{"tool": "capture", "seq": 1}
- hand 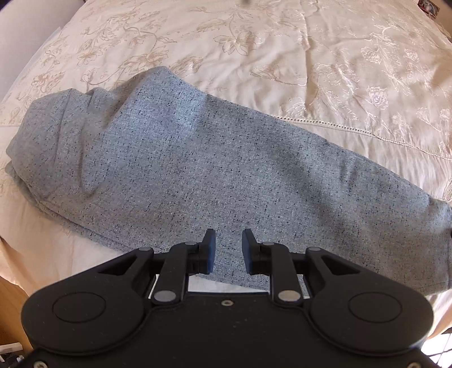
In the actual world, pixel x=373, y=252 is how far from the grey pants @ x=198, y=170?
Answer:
~0.241 metres
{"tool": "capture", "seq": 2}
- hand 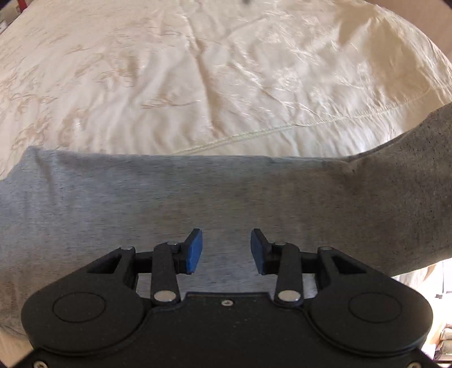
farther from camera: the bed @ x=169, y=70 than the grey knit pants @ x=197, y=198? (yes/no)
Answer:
yes
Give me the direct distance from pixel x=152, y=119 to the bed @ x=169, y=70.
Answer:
~0.093 metres
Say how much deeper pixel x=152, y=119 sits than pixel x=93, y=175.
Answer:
~0.049 metres
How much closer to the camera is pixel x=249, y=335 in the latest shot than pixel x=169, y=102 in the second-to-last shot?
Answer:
0.200 metres
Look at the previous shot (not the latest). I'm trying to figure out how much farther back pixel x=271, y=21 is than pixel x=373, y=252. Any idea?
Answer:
~0.122 metres
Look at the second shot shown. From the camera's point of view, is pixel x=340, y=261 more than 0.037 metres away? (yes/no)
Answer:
yes
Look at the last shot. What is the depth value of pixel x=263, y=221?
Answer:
~0.214 metres
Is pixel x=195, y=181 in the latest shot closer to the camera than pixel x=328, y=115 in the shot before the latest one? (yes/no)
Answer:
yes
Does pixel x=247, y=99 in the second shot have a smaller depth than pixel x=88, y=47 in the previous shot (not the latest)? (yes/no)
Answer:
yes
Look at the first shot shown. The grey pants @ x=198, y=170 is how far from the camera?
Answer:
~0.242 metres
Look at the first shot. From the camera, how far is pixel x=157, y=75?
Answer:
~0.242 metres
